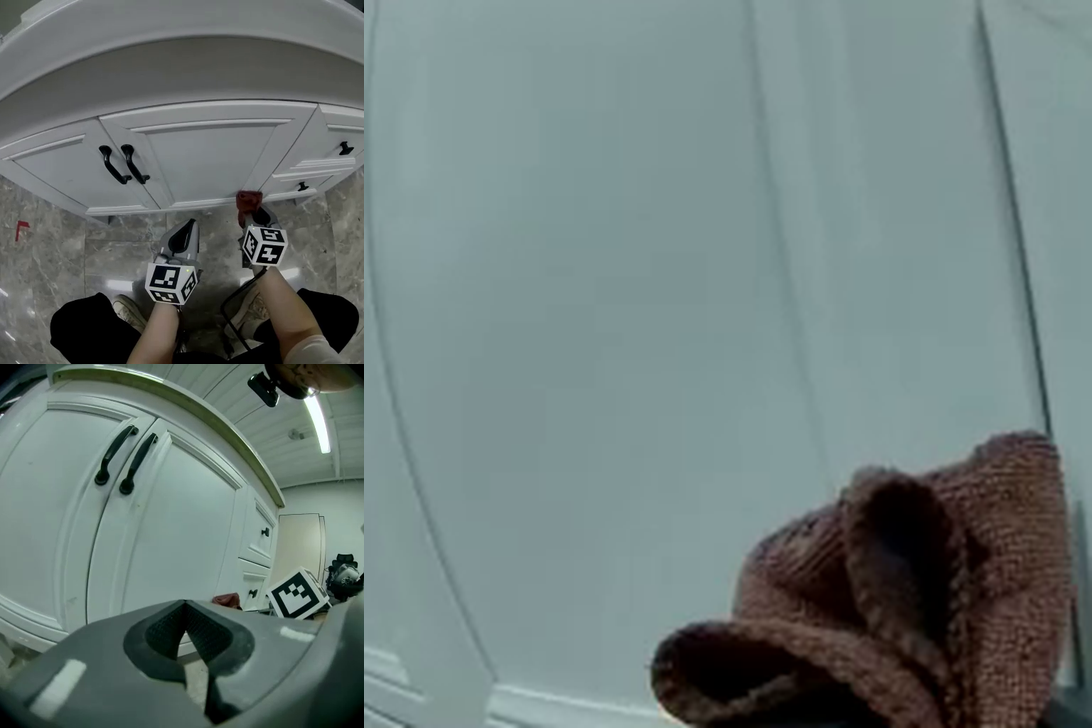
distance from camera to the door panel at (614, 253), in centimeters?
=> 14.4 cm.
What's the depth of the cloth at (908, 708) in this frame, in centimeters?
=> 7.0 cm.
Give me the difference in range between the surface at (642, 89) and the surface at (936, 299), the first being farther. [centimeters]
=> 3.8 cm.
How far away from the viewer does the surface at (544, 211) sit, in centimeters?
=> 15.8 cm.
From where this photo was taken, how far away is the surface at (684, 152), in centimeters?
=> 12.9 cm.
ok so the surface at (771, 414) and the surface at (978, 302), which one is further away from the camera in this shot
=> The surface at (771, 414).
